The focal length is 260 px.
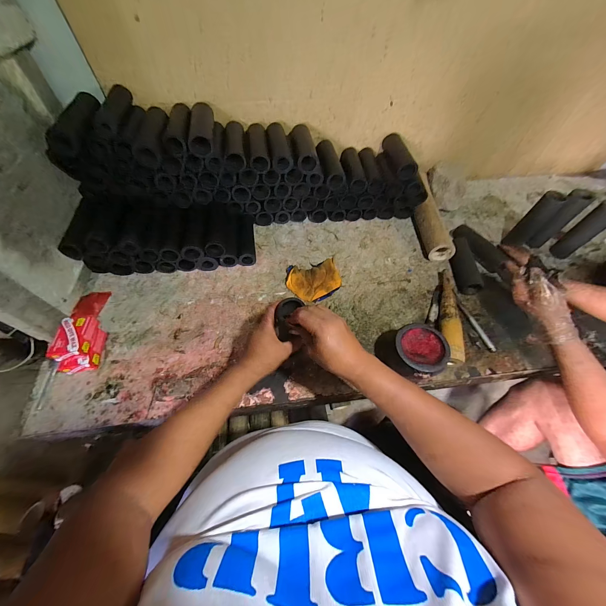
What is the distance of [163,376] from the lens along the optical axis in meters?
0.56

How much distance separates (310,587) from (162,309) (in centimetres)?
62.3

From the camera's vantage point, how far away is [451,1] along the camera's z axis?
1.987 feet

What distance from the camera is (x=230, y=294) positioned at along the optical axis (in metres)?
0.70

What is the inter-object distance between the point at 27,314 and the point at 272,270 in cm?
53.4

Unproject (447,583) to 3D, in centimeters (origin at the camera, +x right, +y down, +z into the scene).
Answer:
(11.3, 21.9, 20.1)

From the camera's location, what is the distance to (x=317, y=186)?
0.76 meters

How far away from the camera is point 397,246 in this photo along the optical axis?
82.4 cm

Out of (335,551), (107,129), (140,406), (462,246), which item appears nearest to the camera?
(335,551)

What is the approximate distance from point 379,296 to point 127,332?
0.65 meters

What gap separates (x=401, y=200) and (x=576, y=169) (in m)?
0.85

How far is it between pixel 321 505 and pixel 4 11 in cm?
104.2

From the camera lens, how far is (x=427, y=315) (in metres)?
0.67

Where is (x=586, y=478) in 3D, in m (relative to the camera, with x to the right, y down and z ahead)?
(0.562, 0.348, 0.509)

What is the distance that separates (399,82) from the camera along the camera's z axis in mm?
723

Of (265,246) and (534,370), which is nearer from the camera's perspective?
(534,370)

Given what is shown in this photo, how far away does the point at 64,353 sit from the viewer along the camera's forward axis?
0.54m

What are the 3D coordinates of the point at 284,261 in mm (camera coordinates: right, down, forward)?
(-57, -124, 771)

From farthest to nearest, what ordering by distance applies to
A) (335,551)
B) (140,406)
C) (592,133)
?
(592,133), (140,406), (335,551)

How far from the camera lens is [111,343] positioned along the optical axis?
1.971 ft

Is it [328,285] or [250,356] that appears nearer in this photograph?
[250,356]

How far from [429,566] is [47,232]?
88.4 cm

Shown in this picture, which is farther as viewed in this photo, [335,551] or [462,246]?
[462,246]
